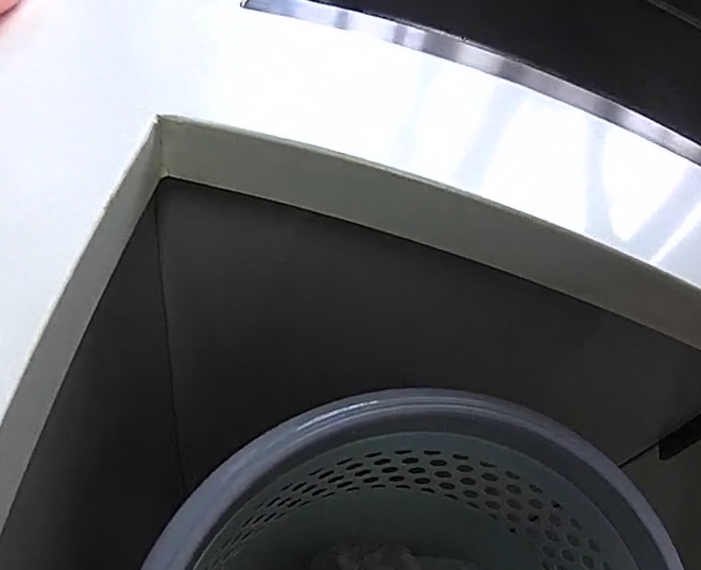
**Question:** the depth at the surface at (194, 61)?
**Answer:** The depth is 281 millimetres.

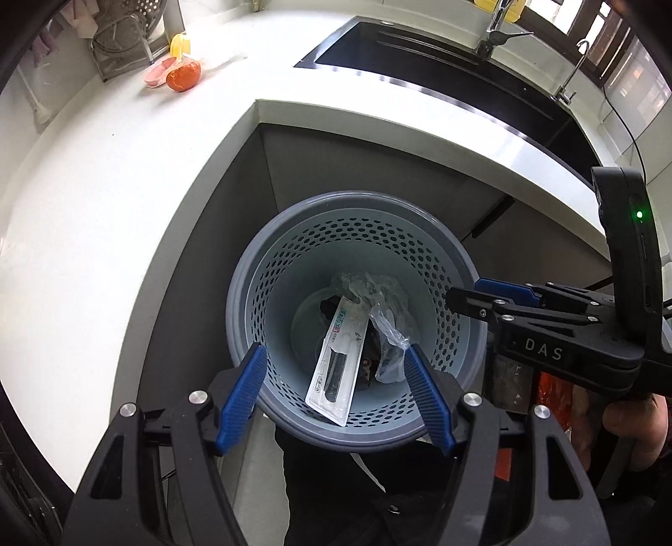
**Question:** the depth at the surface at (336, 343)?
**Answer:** The depth is 328 millimetres.

